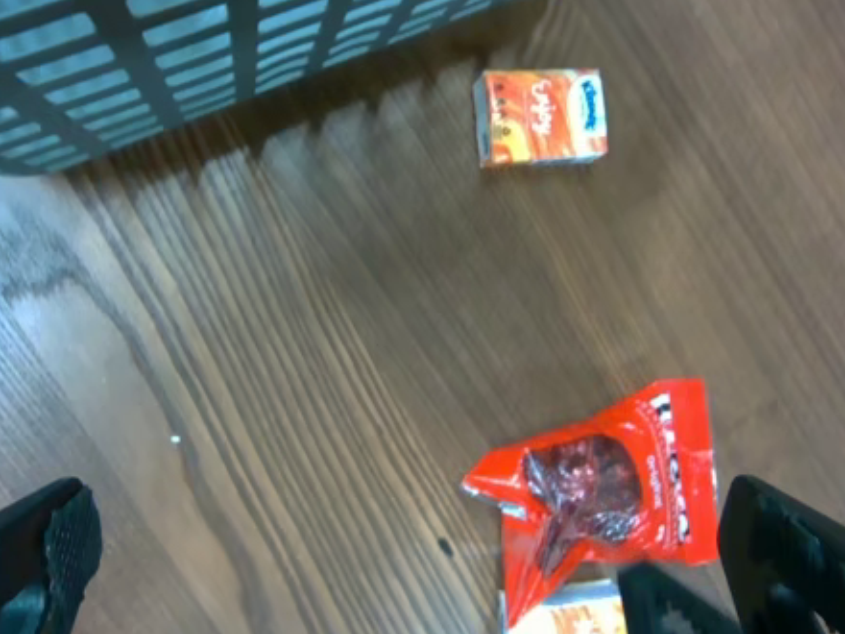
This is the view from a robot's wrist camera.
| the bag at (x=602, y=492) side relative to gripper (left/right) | Right |
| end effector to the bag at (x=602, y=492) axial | 0.188m |
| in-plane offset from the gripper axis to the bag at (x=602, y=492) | 0.107m right, then 0.177m down |
